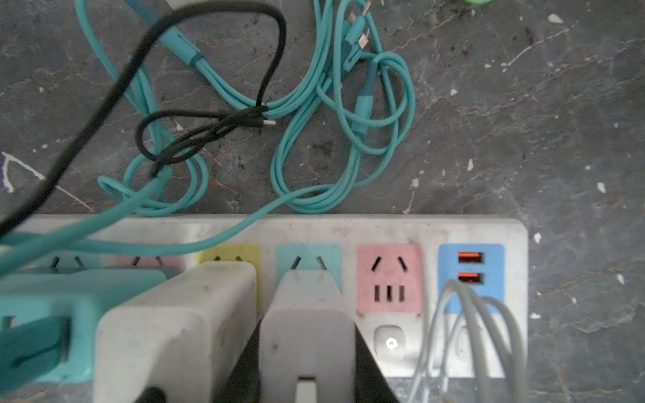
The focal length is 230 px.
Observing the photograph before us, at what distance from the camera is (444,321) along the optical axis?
0.382 ft

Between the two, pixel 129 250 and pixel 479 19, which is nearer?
pixel 129 250

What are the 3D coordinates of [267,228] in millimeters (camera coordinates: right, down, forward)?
(-21, 13, 117)

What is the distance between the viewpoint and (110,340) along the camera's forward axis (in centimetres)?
6.0

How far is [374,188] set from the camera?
14.6cm

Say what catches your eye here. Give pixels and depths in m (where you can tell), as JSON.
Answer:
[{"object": "bigger adapter", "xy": [175, 331], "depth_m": 0.061}, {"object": "plug", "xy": [306, 324]}]

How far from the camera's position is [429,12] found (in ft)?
0.474

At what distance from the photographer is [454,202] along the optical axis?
0.146 metres

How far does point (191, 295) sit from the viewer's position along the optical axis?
70 mm

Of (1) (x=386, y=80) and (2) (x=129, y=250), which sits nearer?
(2) (x=129, y=250)

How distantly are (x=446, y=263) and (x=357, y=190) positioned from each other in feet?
0.202

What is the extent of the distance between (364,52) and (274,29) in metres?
0.059

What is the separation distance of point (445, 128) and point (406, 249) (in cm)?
8.3

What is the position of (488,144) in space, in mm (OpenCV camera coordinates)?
(116, -35, 145)

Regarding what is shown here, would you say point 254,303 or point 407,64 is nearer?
point 254,303

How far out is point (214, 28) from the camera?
0.146m

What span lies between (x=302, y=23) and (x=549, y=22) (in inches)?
6.21

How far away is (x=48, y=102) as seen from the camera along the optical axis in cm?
14.7
